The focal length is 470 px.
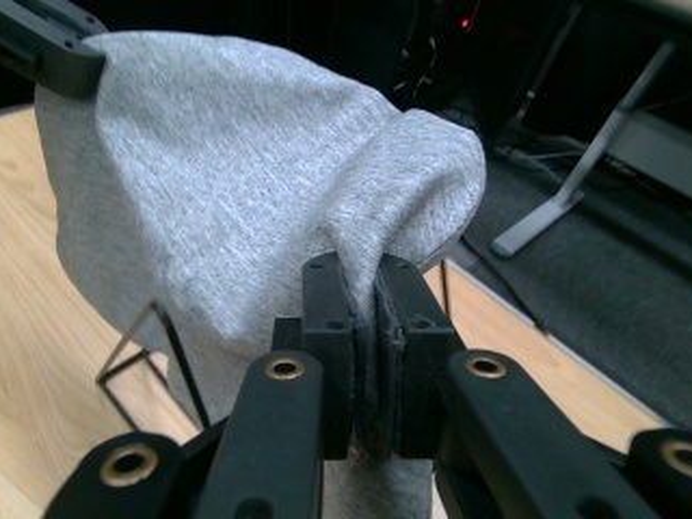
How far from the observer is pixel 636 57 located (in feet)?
5.39

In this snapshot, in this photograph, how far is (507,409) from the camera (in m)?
0.06

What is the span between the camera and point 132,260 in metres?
0.18

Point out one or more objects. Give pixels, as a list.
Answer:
- wire stand [154,362]

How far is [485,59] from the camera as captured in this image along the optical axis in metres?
1.83

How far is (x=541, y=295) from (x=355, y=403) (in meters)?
1.39

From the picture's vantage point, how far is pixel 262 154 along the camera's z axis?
6.90 inches

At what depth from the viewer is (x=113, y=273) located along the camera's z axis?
18.9 cm

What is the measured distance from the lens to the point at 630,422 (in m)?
0.36

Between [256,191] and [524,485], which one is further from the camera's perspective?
[256,191]

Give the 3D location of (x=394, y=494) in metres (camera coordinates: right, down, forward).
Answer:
(0.009, 0.044, 0.089)

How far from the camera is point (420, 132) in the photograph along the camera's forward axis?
0.16m

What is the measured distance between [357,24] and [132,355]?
57.43 inches

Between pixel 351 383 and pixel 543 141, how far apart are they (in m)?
2.02

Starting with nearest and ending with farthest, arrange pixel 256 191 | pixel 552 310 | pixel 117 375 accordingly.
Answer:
pixel 256 191 < pixel 117 375 < pixel 552 310

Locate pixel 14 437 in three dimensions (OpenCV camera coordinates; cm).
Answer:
(-20.0, 10.7, 26.8)

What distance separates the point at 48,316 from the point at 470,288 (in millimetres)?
339

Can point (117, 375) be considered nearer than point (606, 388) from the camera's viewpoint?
Yes
